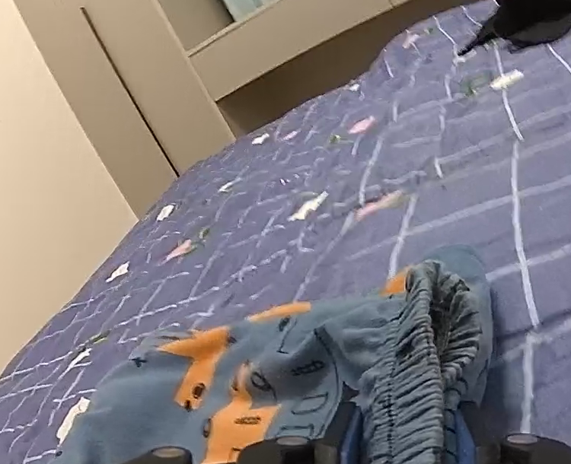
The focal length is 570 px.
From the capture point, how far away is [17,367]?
0.684 metres

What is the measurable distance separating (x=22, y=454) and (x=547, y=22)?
0.775 m

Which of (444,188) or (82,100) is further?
(82,100)

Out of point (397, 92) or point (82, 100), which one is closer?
point (397, 92)

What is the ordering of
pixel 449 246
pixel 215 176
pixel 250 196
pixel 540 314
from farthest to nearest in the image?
pixel 215 176 → pixel 250 196 → pixel 449 246 → pixel 540 314

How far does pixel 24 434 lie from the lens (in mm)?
458

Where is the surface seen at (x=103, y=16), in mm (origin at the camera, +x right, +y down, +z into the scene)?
(-700, -791, 1908)

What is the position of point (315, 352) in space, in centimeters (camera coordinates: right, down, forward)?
(0.9, 3.8, 17.6)

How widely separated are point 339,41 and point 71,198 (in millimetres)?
1083

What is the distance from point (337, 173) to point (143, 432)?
425 millimetres

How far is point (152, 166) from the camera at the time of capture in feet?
6.950

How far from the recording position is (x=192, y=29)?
1998 mm

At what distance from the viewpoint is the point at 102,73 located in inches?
79.01

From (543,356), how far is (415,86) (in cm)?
62.0

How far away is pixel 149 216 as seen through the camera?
45.30 inches

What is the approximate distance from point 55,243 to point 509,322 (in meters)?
1.820

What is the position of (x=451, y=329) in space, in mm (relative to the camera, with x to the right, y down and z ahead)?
(48, 28, 157)

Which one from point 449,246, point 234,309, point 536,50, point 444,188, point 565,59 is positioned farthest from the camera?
point 536,50

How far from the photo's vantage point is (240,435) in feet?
0.591

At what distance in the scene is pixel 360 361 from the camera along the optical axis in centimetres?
16.1

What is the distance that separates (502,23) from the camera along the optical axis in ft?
2.299

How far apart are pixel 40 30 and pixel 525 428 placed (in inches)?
90.46

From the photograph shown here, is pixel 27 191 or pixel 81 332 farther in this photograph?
pixel 27 191
